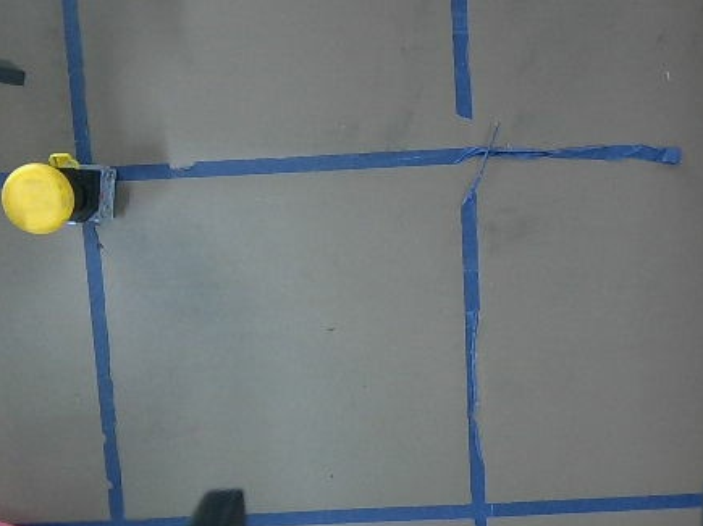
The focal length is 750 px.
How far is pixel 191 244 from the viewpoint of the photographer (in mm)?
486

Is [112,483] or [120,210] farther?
[112,483]

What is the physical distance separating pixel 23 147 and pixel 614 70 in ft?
1.22

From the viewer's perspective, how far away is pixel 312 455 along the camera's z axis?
50.4 centimetres

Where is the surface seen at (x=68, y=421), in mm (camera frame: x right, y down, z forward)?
(-185, 104, 515)

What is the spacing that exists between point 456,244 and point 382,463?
6.09 inches

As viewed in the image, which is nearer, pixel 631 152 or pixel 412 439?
pixel 631 152

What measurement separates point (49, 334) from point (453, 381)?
26.4 cm

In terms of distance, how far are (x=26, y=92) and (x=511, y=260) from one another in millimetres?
320

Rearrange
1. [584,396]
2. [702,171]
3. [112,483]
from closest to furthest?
[702,171], [584,396], [112,483]

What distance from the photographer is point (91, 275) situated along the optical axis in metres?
0.50

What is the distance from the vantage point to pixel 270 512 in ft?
1.69

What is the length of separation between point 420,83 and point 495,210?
92 mm

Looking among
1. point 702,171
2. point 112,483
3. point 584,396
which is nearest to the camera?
point 702,171

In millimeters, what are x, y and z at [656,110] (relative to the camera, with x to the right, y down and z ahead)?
(188, -94, 447)

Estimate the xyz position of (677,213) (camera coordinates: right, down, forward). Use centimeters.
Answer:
(20.5, -3.1, 45.6)

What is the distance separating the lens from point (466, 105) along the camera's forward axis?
456mm

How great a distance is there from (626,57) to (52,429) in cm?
44.0

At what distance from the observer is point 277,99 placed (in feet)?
1.53

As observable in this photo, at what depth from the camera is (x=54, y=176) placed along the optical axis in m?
0.41

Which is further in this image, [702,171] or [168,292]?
[168,292]

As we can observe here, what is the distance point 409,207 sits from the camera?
470 millimetres

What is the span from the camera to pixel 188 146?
47.6 cm
